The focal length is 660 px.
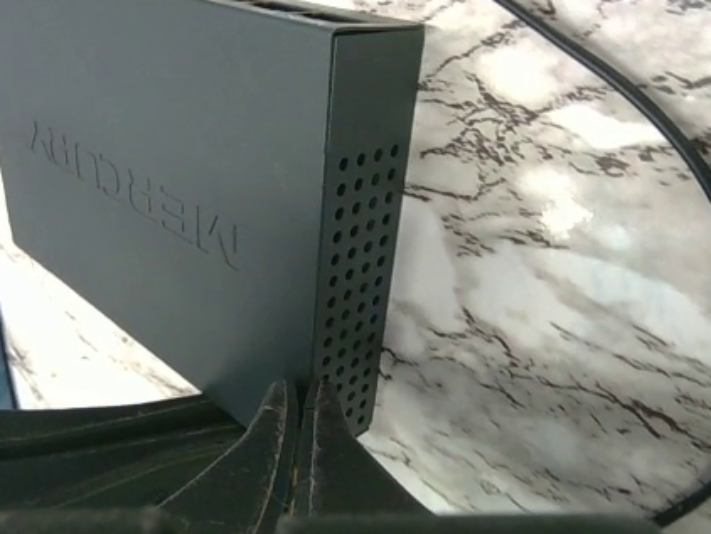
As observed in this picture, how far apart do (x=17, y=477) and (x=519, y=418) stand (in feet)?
0.356

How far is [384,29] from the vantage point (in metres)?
0.119

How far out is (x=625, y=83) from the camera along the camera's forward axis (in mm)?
105

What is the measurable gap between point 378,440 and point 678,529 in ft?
0.244

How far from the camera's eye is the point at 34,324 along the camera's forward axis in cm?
33.3

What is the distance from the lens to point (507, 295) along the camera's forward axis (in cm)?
13.2

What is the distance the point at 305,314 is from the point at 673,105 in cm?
7.5

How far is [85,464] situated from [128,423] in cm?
1.7

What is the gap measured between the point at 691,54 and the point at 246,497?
0.288 ft

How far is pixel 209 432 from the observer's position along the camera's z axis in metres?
0.169

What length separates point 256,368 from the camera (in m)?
0.154

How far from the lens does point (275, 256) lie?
13.7 cm

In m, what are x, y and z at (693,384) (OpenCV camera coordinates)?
(0.057, 0.020, 0.112)

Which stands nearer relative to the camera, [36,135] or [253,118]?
[253,118]

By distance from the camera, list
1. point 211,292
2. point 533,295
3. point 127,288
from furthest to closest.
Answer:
point 127,288
point 211,292
point 533,295

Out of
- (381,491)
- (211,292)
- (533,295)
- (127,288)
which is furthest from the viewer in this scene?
(127,288)

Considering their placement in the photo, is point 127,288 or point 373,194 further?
point 127,288

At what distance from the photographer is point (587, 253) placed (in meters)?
0.118

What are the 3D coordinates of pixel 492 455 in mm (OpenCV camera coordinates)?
(31, 42, 146)

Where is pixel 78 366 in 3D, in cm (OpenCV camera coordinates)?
(-13.2, 4.7, 30.7)

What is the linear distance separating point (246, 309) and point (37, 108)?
3.90 inches

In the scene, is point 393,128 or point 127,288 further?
point 127,288

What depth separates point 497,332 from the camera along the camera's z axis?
136 mm
